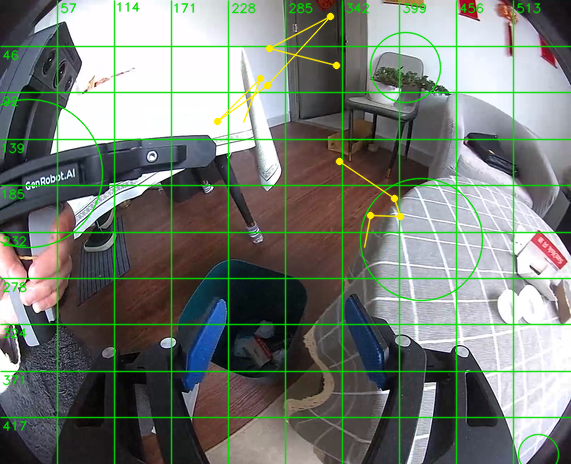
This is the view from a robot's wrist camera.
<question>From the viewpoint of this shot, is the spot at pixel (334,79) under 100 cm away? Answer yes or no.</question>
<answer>no</answer>
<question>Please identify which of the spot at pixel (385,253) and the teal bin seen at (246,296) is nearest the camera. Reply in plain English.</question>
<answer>That would be the spot at pixel (385,253).</answer>
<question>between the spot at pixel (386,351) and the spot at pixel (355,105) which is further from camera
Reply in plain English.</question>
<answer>The more distant is the spot at pixel (355,105).</answer>
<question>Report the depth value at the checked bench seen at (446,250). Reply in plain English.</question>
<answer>Its depth is about 16.2 cm.</answer>
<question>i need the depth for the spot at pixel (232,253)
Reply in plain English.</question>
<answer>Estimated at 87.2 cm.</answer>
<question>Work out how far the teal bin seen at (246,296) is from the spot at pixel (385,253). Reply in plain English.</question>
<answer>~47.2 cm</answer>
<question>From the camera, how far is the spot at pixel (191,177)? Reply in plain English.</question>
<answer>It's 111.8 cm away.</answer>
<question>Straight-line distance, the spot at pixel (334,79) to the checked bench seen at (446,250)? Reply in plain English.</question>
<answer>They're about 278.8 cm apart.</answer>
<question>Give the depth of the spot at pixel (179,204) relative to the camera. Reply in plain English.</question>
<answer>Somewhere near 115.4 cm.</answer>
